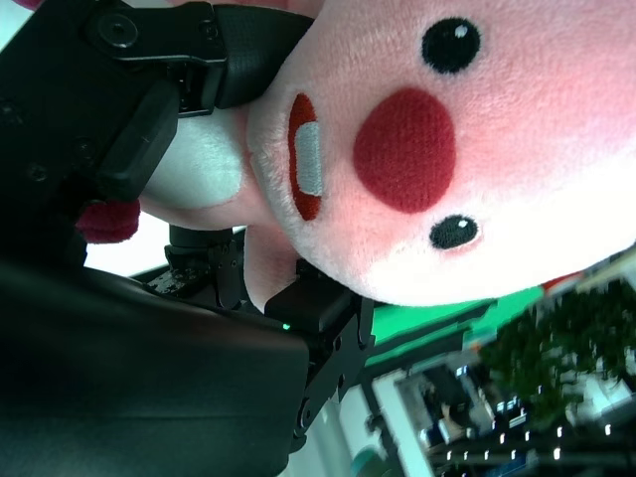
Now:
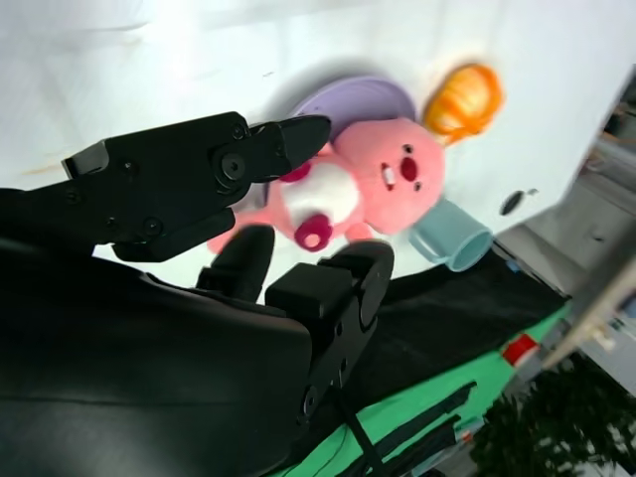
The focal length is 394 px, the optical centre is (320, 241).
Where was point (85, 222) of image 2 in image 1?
on the gripper
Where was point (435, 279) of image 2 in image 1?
hidden
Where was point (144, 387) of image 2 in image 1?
on the gripper
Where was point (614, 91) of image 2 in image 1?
out of view
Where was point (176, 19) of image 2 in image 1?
out of view
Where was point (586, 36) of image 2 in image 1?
out of view
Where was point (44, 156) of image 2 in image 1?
out of view
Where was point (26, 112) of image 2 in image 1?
out of view
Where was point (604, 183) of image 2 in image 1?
out of view
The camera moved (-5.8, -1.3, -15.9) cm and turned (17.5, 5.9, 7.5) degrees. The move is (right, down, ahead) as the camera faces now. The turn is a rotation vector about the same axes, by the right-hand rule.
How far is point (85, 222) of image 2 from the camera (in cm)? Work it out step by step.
Match in image 1: it moves with the camera, so can't triangulate
Depth by eye ≈ 7.0 cm
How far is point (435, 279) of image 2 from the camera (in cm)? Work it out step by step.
Match in image 1: hidden, so can't triangulate
Depth by eye ≈ 101.2 cm
